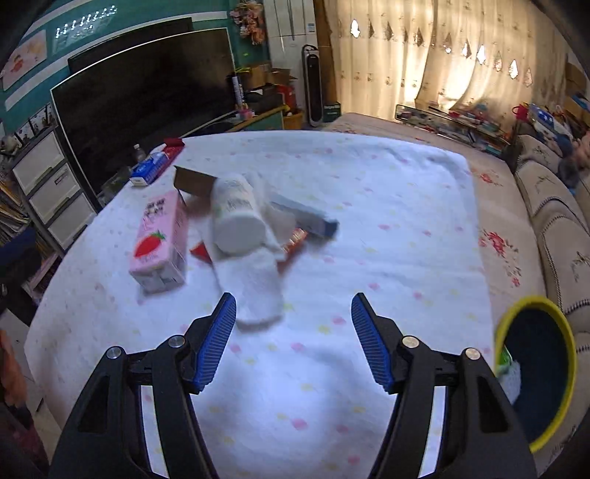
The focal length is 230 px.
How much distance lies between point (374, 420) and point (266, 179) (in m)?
0.304

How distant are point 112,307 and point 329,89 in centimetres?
273.3

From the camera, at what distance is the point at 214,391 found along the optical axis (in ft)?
0.447

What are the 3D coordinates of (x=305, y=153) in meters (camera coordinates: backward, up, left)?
(-0.337, 0.137, -0.020)

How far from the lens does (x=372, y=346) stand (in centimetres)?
8.2

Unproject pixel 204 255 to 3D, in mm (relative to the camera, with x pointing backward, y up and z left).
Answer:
(-224, -15, 93)

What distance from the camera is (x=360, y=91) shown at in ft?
6.994

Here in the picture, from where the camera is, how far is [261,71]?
1.590 meters

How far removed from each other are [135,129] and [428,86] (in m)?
2.741

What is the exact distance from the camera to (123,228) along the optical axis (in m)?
0.283

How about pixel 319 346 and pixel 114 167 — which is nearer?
pixel 319 346

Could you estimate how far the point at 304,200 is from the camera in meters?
0.269

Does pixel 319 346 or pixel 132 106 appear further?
pixel 132 106

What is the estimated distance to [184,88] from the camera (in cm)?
129.2

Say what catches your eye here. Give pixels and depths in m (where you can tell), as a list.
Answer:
- toppled white bottle (238, 217): 0.184 m
- yellow-rimmed dark bin (535, 306)
- blue wrapper (313, 219): 0.205 m
- pink strawberry milk carton (159, 243): 0.192 m
- red wrapper (295, 238): 0.206 m

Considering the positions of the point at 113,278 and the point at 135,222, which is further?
the point at 135,222

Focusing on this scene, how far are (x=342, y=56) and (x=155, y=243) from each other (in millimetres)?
2826

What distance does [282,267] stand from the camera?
0.208 m
